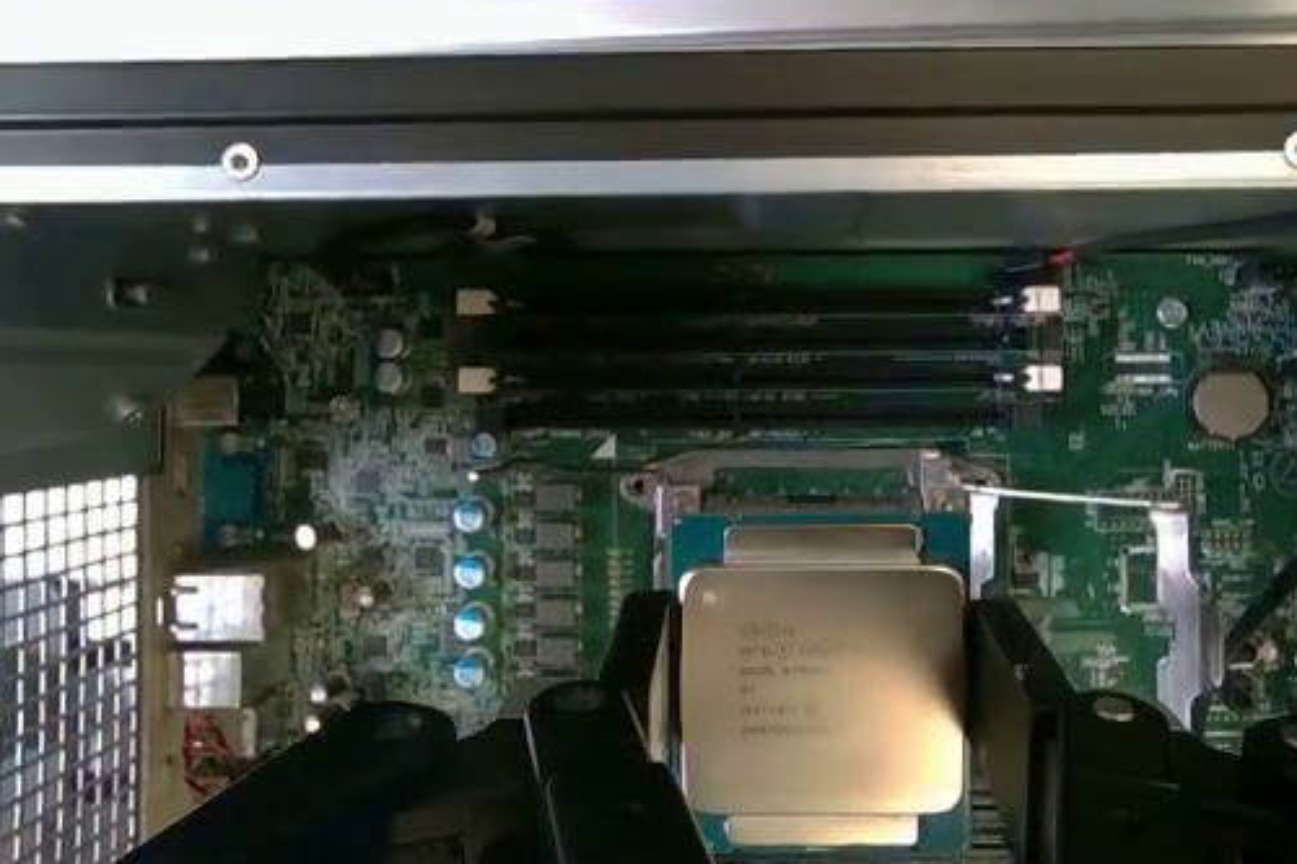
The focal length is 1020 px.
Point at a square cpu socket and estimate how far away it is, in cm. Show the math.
Pixel: (823, 670)
Endpoints: (820, 568), (824, 817)
Size in pixels = √((824 − 820)² + (817 − 568)²) = 249 px
Actual size ≈ 3.3 cm
Distance from the camera = focal length × actual size / size in pixels = 1020 × 3.3 / 249 = 13.5 cm
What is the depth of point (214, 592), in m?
0.255
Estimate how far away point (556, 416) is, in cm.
28.4
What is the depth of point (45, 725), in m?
0.213
